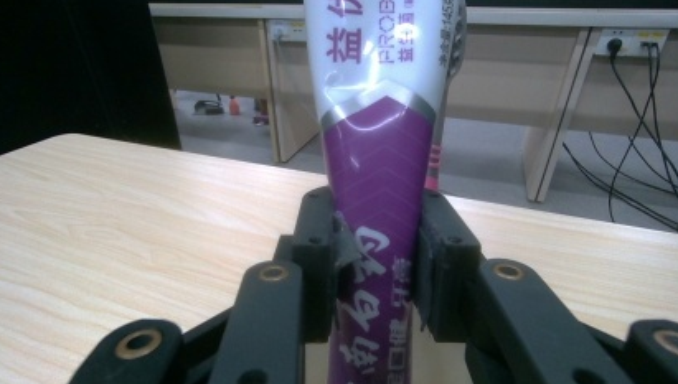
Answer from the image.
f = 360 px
ok so the toothpaste tube seen at <385, 159> and the spot at pixel <28, 25>, which one is further away from the camera in this shot
Answer:
spot at pixel <28, 25>
ok so the spot at pixel <117, 309> and the spot at pixel <497, 78>, which one is further away from the camera in this shot
Answer:
spot at pixel <497, 78>
ok so the spot at pixel <371, 55> and the spot at pixel <50, 330>, which one is further away from the camera in this shot
Answer:
spot at pixel <50, 330>
How far from the camera would you say the spot at pixel <513, 51> is (centimetres)? No need to be exact. Leave out the unit.
Answer:
123
From the camera, how far is the spot at pixel <65, 93> (centimetres)? No need to be exact. Leave out the unit.
Answer:
123
